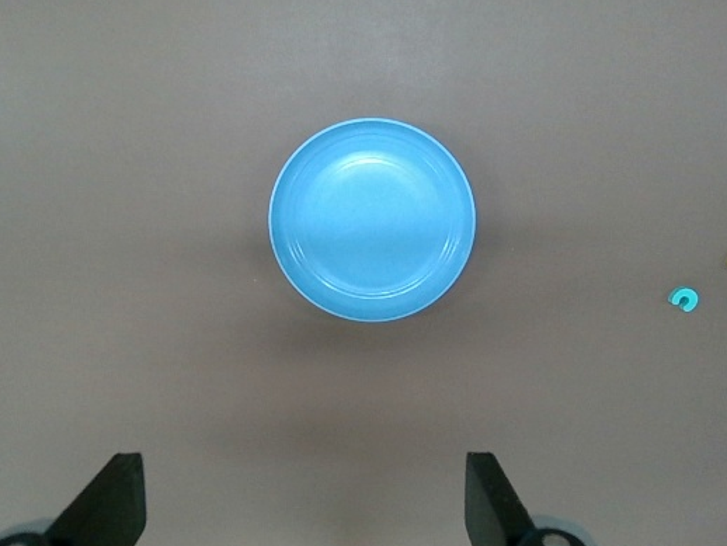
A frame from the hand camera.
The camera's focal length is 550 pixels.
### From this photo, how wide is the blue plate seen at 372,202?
I'd say 19.6 centimeters.

